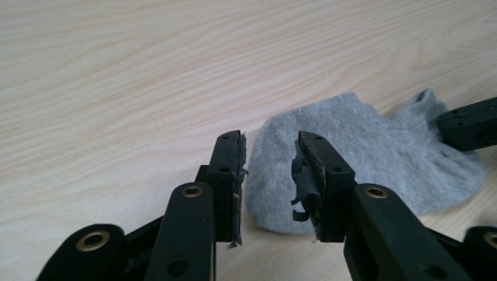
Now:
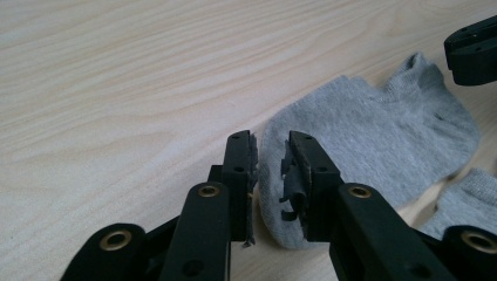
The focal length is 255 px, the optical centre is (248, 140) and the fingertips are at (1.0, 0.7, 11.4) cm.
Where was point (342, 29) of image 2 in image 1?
[367, 64]
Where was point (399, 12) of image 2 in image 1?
[422, 45]
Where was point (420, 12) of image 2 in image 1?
[443, 44]
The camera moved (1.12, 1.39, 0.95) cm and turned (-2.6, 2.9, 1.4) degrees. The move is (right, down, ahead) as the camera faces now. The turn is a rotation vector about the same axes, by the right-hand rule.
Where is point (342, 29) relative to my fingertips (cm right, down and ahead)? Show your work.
Match in image 1: (367, 64)
Lens distortion: small
With the camera's turn undone = (367, 64) rotated by (2.6, -2.9, -1.4) degrees = (351, 50)
Parallax in y = 50 − 29 = 21 px
Pixels from centre = 50 − 140 = -90 px
Depth = (focal length × move down − pixels from centre × move ahead) ÷ parallax = (255 × 1.39 − (-90) × 0.95) ÷ 21 = (354.45 − (-85.5)) ÷ 21 = 439.95 ÷ 21 = 20.9 cm
Right of the camera = (x − centre x) × depth ÷ focal length = (342 − 248) × 20.9 ÷ 255 = 7.7 cm
Down from the camera = (y − centre y) × depth ÷ focal length = (29 − 140) × 20.9 ÷ 255 = -9.1 cm
Offset = (right, down, depth) − fingertips = (7.7, -9.1, 20.9) − (1.0, 0.7, 11.4) = (6.7, -9.8, 9.5) cm
Between the fingers? no
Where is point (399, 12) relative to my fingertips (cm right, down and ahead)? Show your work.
Match in image 1: (422, 45)
Lens distortion: small
With the camera's turn undone = (422, 45) rotated by (2.6, -2.9, -1.4) degrees = (404, 31)
Parallax in y = 31 − 12 = 19 px
Pixels from centre = 31 − 140 = -109 px
Depth = (focal length × move down − pixels from centre × move ahead) ÷ parallax = (255 × 1.39 − (-109) × 0.95) ÷ 19 = (354.45 − (-103.55)) ÷ 19 = 458 ÷ 19 = 24.1 cm
Right of the camera ≈ 14.4 cm
Down from the camera ≈ -12.3 cm
Offset = (right, down, depth) − fingertips = (14.4, -12.3, 24.1) − (1.0, 0.7, 11.4) = (13.4, -13.0, 12.7) cm
Between the fingers? no
